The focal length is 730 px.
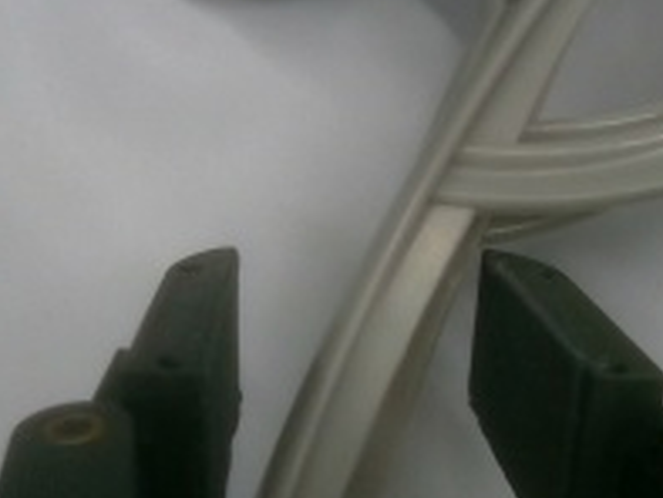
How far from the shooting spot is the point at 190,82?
14.5 centimetres

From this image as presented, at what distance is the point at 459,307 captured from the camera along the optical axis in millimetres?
119

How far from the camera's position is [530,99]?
0.106 metres

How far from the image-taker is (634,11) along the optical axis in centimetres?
15.0

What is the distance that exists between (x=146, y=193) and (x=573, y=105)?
0.276 feet

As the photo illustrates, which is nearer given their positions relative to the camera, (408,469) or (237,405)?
(237,405)

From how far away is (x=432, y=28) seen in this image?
0.149 metres

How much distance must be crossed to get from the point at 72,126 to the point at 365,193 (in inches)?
2.33

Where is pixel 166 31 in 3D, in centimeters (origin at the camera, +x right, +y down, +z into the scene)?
(-3.4, -4.4, 14.8)

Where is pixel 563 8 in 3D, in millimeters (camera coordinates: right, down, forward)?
(32, -34, 105)

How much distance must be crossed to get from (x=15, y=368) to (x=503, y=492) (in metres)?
0.089

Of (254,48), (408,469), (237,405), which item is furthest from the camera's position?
(254,48)

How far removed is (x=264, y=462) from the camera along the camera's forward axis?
12.6 cm

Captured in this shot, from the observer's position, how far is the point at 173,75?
0.477ft

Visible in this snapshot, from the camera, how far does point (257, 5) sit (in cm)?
15.0

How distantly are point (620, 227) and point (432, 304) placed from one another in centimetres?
6.1

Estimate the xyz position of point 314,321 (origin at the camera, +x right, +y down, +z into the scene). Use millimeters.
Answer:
(-3, 13, 133)

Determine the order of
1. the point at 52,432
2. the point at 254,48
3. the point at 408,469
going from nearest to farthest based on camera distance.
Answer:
the point at 52,432 → the point at 408,469 → the point at 254,48

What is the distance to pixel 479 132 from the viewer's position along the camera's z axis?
0.351 feet

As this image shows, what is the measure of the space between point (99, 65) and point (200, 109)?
0.91 inches

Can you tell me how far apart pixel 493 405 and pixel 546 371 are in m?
0.015

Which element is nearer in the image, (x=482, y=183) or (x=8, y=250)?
(x=482, y=183)
